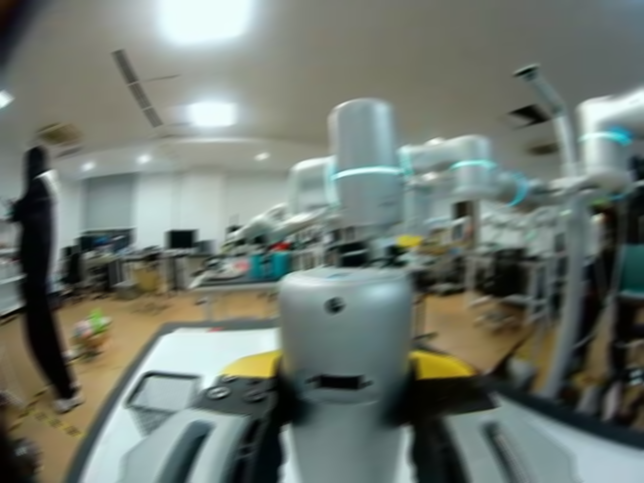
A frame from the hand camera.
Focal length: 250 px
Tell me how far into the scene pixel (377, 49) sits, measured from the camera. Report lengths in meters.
About 1.68 m.
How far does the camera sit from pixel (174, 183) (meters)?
About 4.49 m.
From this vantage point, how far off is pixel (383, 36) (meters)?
About 1.50 m.
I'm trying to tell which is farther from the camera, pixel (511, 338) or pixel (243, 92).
Pixel (243, 92).
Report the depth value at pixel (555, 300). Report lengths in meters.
About 2.12 m.
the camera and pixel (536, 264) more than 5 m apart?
No.
